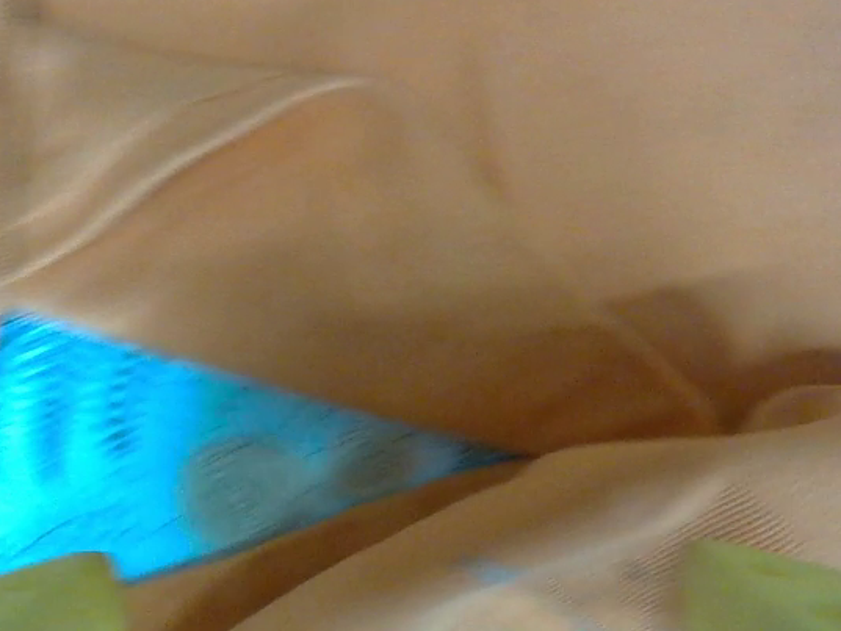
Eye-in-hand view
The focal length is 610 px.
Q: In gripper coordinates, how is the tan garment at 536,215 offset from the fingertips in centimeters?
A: right by 4.5 centimeters, up by 2.9 centimeters, forward by 11.7 centimeters
